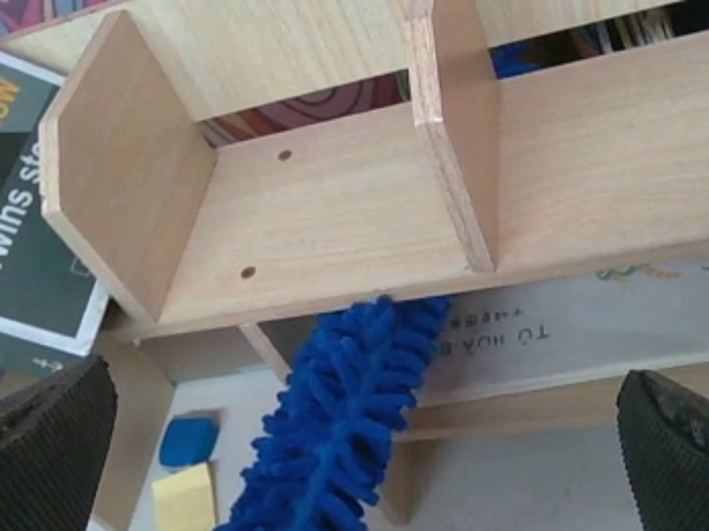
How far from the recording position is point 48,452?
4.75 inches

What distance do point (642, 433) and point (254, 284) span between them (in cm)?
30.6

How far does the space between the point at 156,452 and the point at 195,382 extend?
0.074 meters

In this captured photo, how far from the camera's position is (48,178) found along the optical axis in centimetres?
38.1

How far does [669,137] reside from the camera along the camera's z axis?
0.378 m

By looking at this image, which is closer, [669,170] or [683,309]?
[669,170]

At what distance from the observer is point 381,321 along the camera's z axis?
1.271ft

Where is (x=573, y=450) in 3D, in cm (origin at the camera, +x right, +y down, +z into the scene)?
(15.5, 13.1, 56.6)

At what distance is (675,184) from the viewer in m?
0.357

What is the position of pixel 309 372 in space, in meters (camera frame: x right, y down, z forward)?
(-0.022, 0.053, 0.395)

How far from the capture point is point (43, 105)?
1.530 ft

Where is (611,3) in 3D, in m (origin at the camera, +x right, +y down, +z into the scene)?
(0.130, -0.132, 0.407)

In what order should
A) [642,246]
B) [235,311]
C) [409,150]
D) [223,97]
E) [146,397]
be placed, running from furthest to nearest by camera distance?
[146,397] → [223,97] → [409,150] → [235,311] → [642,246]

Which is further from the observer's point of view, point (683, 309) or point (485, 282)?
point (683, 309)

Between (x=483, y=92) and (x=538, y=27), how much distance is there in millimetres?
57

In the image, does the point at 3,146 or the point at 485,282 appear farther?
the point at 3,146

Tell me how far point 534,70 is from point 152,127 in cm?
22.4

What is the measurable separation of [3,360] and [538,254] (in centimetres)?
26.5

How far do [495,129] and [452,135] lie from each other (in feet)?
0.328

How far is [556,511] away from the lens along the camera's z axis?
21.24 inches

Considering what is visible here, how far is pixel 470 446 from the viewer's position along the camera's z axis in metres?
0.600

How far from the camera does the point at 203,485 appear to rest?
26.05 inches

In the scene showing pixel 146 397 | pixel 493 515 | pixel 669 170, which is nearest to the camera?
pixel 669 170
